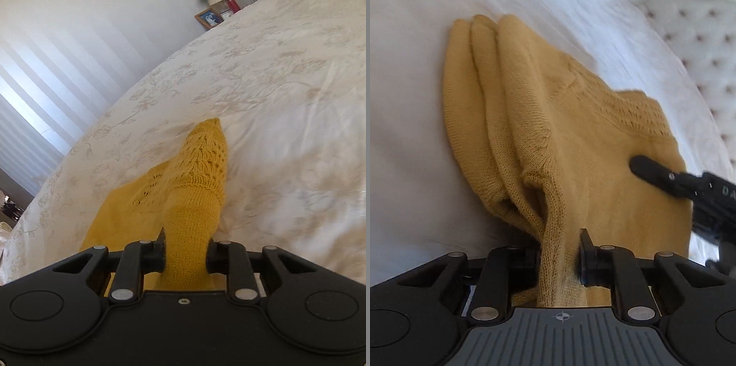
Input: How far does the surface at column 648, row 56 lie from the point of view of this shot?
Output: Estimated at 33.4 inches.
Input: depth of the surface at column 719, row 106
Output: Its depth is about 46.9 inches.
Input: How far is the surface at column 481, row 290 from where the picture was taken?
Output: That's 2.8 inches.
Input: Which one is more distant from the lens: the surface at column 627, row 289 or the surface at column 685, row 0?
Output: The surface at column 685, row 0 is the more distant one.
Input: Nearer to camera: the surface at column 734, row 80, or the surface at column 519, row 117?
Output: The surface at column 519, row 117, I think.
